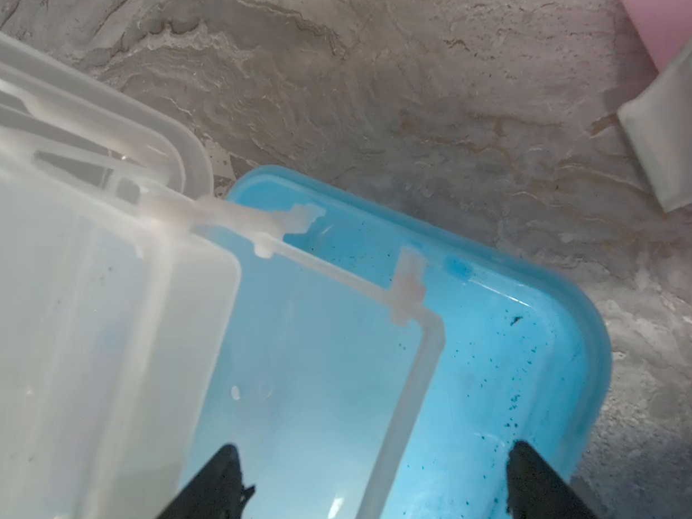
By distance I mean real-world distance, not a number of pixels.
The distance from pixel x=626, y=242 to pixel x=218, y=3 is 30 centimeters.
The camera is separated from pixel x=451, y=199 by 20 centimeters.
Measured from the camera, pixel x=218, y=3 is 28 centimeters away.
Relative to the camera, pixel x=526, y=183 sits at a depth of 18 centimeters.
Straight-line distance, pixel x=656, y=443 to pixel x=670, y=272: 7 centimeters.
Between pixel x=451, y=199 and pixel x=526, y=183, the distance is 4 centimeters.
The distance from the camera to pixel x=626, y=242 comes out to 16 centimeters.
